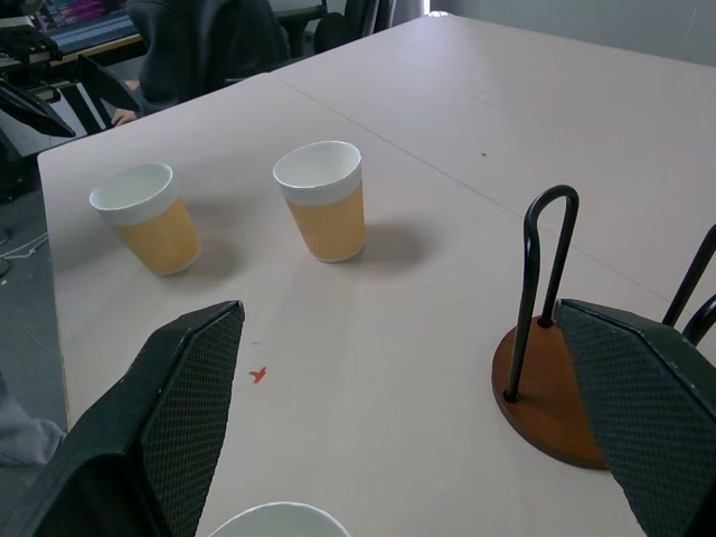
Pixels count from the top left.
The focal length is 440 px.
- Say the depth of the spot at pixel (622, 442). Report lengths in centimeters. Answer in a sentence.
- In camera coordinates, the spot at pixel (622, 442) has a depth of 7.8 centimetres.
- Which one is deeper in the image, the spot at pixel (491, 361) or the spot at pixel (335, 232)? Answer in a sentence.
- Of the spot at pixel (335, 232) and the spot at pixel (491, 361), the one with the larger depth is the spot at pixel (335, 232).
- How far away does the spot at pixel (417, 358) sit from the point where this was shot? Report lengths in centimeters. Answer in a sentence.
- The camera sees the spot at pixel (417, 358) at a depth of 30.1 centimetres.
